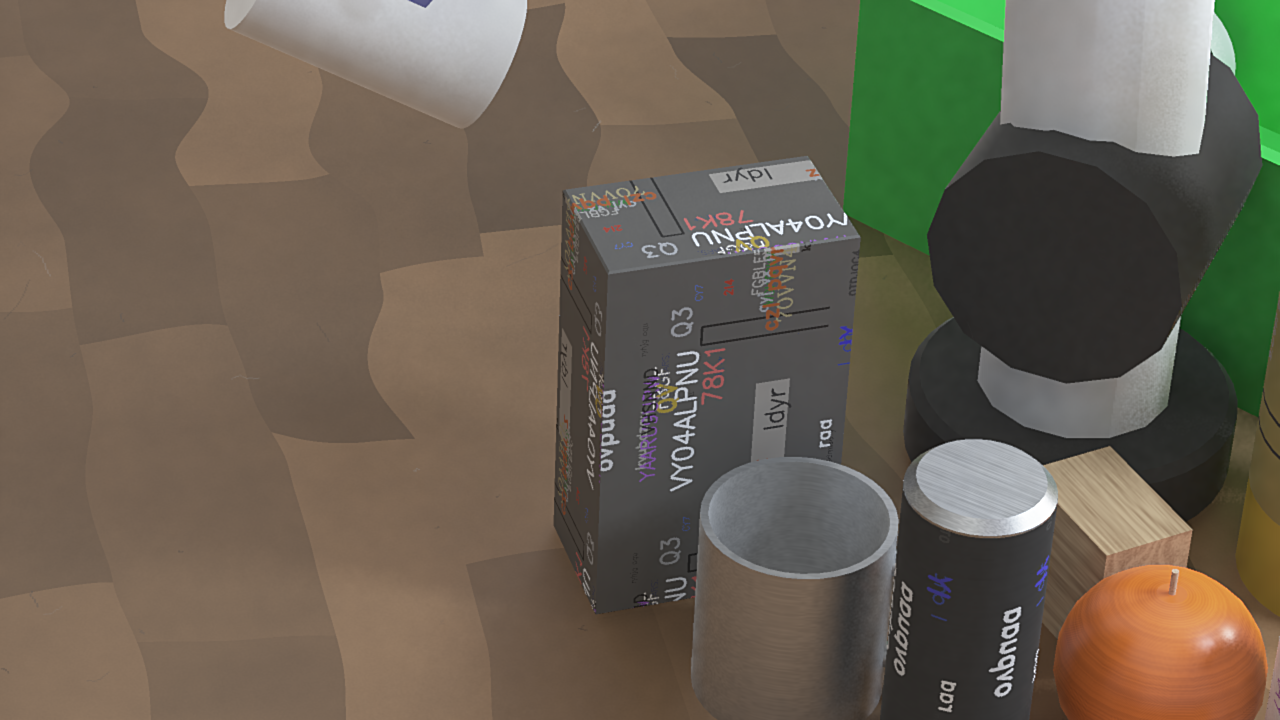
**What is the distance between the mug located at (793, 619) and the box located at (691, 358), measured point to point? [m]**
It comes to 0.10m.

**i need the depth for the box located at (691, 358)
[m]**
1.30m, roughly.

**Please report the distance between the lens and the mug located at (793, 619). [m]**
Its depth is about 1.27m.

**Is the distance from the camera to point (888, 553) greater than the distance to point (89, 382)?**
no

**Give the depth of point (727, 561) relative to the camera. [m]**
Its depth is about 1.27m.

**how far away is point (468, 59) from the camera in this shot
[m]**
Estimated at 1.47m.

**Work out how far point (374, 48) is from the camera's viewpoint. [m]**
About 1.46m from the camera.

